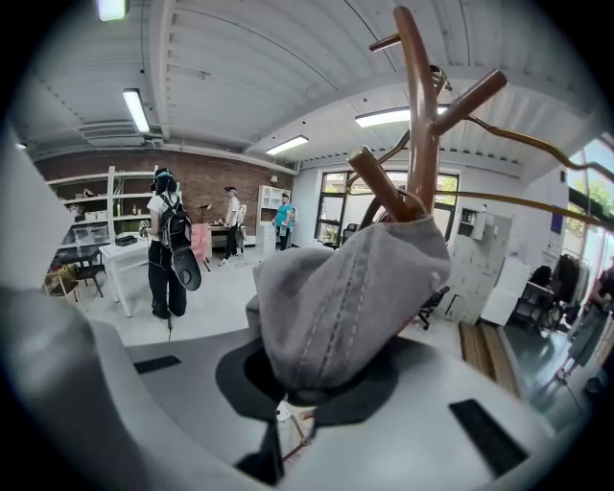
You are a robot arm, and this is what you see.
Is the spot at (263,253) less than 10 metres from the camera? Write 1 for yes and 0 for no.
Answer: 1
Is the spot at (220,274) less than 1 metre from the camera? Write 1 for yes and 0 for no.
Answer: 0
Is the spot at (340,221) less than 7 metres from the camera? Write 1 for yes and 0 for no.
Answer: 1
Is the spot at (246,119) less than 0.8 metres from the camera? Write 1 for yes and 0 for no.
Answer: 0
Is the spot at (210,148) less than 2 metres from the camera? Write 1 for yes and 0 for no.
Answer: 0
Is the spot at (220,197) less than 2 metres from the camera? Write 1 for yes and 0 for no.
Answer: 0
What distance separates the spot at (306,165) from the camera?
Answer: 4.33 metres from the camera.
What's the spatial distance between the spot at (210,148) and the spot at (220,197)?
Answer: 1.33 metres or so.
